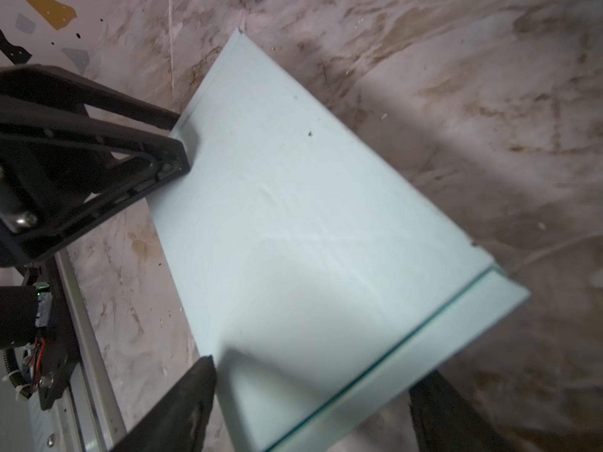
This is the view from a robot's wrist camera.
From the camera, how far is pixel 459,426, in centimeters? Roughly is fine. About 6 cm.
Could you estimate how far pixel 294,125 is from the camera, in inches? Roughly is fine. The camera is 4 in from pixel 294,125.
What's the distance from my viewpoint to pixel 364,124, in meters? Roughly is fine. It's 0.13 m away.
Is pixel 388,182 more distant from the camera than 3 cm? yep
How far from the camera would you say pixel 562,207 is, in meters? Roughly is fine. It's about 0.08 m away.
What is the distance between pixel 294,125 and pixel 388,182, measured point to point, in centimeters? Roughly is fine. Roughly 4 cm.
